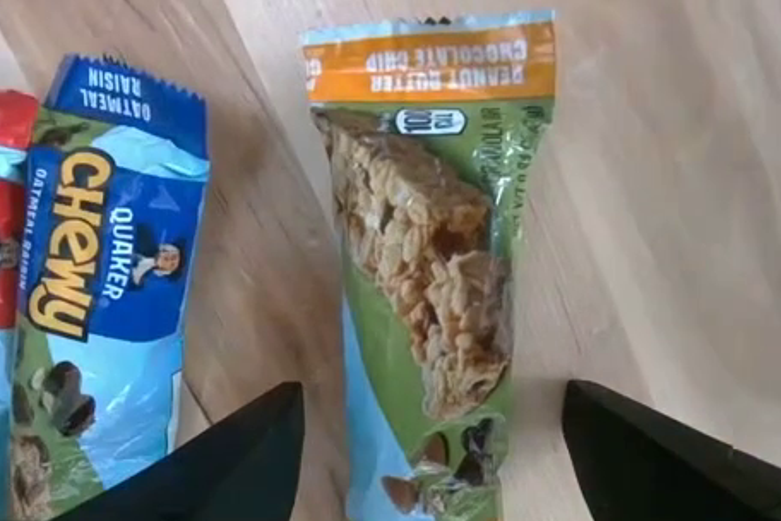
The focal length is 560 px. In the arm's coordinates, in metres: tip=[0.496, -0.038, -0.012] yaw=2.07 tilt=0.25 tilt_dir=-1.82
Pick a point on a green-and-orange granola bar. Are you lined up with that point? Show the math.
Green-and-orange granola bar: at (429, 305)
Spot straight below the gripper: (437, 402)
Offset right in the picture ≈ 0.001 m
Offset up in the picture ≈ 0.025 m
Picture right, in the arm's axes = (cos(yaw), sin(yaw)) = (cos(2.07), sin(2.07)) = (-0.479, 0.878)
Picture up, in the arm's axes = (-sin(yaw), cos(yaw)) = (-0.878, -0.479)
Move = offset right * picture right + offset up * picture up = 0.001 * (-0.479, 0.878) + 0.025 * (-0.878, -0.479) = (-0.022, -0.011) m
Goal = tip + move = (0.496, -0.038) + (-0.022, -0.011) = (0.474, -0.049) m
Distance to move = sqrt((-0.022)^2 + (-0.011)^2) = 0.025 m
Lined up (within 0.02 m)? 0.025 >= 0.02, so no
